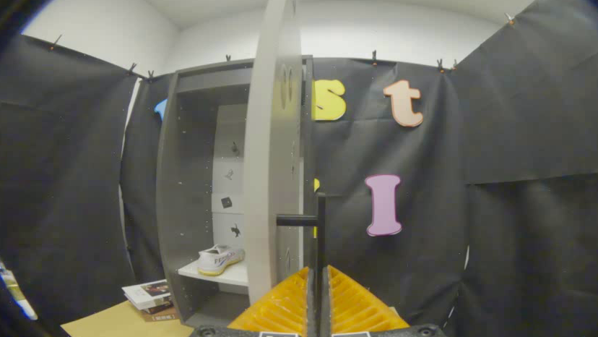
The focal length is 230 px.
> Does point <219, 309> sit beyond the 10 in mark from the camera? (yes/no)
Yes.
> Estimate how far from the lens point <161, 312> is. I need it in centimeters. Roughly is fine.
62 cm.
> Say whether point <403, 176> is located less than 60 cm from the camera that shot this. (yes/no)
No.
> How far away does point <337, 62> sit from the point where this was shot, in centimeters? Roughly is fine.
111 cm.
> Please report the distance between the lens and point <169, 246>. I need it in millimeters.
542 mm.
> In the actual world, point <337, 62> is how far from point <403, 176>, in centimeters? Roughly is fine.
76 cm.
